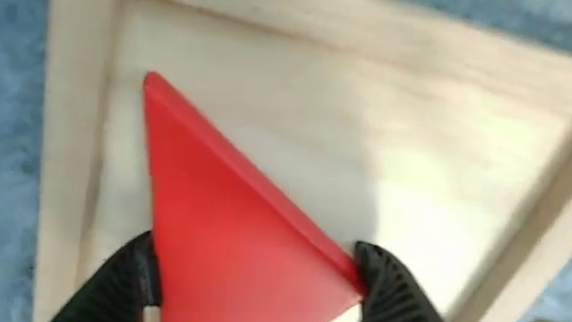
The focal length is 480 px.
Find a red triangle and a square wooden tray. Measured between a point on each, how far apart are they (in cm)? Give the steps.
Red triangle: pixel (256, 278), depth ≈ 10.6 cm
Square wooden tray: pixel (424, 132), depth ≈ 9.9 cm
Offset in the image plane ≈ 4.7 cm
Depth offset = 10.6 - 9.9 = 0.7 cm
Total distance = √(offset in the image plane² + depth offset²) = √(4.7² + 0.7²) = 4.8 cm
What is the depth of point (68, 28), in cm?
8.3
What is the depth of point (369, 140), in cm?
10.1
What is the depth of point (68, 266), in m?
0.112
